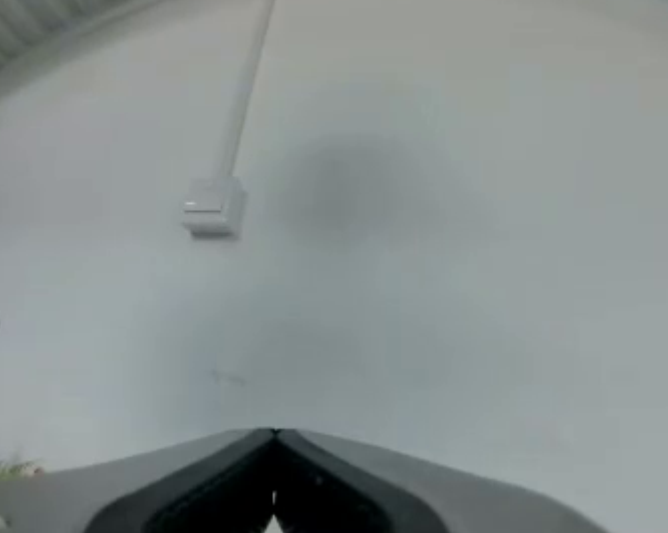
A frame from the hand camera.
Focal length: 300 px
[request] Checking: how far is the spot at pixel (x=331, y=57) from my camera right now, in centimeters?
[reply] About 57.7 centimeters
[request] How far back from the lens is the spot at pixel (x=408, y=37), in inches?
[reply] About 23.0 inches
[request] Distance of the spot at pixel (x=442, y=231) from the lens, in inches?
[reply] About 17.2 inches
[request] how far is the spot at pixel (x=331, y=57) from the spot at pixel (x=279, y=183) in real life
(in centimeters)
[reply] About 33.1 centimeters
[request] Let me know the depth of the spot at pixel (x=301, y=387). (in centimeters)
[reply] About 38.1 centimeters
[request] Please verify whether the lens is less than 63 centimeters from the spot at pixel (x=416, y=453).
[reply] Yes
